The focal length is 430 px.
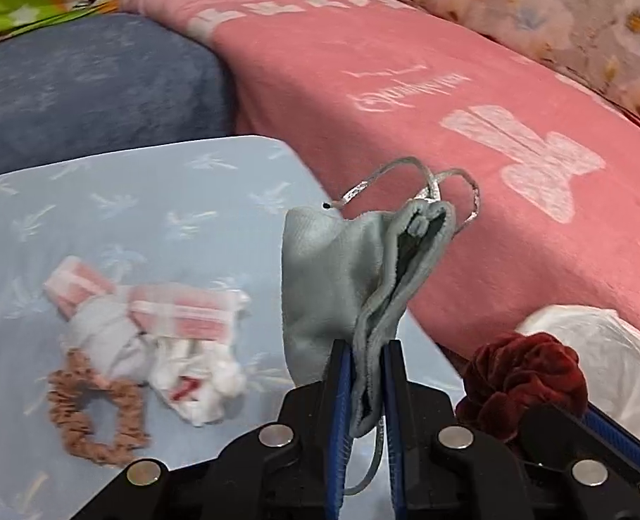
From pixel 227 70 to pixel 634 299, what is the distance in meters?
0.707

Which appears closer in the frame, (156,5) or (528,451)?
(528,451)

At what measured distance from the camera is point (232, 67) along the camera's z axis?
2.179ft

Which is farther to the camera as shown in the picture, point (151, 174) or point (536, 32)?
point (536, 32)

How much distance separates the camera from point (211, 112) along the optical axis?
721 millimetres

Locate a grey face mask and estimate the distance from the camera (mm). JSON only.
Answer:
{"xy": [333, 274], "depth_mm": 134}

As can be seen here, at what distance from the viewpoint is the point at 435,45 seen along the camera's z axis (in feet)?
2.521

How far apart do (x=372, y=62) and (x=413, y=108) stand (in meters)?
0.153

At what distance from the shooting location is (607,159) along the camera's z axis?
23.05 inches

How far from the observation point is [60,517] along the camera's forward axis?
0.200 meters

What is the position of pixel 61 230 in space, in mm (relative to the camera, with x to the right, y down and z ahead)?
(-241, -25, 351)

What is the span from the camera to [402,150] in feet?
1.629

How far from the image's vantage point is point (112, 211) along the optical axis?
0.380 metres

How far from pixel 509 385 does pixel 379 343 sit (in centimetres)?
5.5

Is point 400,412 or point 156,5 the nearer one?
point 400,412

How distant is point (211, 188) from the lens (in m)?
0.429

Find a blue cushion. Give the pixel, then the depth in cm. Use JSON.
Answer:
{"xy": [30, 91], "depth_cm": 52.2}

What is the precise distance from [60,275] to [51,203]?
0.133m

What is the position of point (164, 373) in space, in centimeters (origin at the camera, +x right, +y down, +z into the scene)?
(-10.6, 7.6, 27.4)

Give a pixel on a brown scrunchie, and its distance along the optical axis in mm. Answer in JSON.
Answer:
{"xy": [93, 415], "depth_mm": 254}

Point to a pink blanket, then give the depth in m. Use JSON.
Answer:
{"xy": [502, 119], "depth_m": 0.582}
